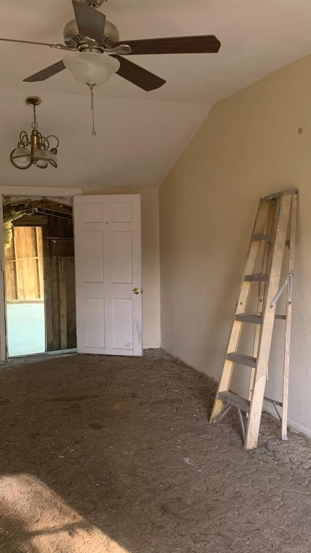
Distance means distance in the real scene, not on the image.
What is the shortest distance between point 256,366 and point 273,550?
46.9 inches

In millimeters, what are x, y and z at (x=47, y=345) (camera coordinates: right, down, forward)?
(-1859, 1192, 7465)

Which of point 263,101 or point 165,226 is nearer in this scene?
point 263,101

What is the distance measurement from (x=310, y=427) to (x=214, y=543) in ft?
4.32

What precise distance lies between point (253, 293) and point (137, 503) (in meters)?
1.90

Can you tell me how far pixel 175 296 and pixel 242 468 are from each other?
9.57ft

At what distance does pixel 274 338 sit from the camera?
3290 millimetres

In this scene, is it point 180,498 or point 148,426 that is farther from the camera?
point 148,426

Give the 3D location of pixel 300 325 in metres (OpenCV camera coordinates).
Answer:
(1.02, 0.35, 3.04)

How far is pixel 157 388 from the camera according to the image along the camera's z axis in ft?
13.9

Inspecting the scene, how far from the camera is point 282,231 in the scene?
301 centimetres

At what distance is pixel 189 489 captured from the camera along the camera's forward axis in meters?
2.38

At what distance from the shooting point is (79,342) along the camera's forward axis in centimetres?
565

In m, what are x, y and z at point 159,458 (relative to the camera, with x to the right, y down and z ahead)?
(0.03, 1.18, 2.75)

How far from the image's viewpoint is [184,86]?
3681 mm

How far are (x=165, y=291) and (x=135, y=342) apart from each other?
0.79 meters

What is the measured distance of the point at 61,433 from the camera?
10.4ft

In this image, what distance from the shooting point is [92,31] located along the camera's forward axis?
1.90m

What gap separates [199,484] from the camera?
2.42 m

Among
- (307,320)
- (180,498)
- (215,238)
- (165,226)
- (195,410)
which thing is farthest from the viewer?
(165,226)

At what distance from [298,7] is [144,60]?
3.53 ft

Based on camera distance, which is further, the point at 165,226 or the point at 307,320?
the point at 165,226

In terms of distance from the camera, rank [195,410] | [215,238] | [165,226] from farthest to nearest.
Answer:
[165,226] > [215,238] > [195,410]
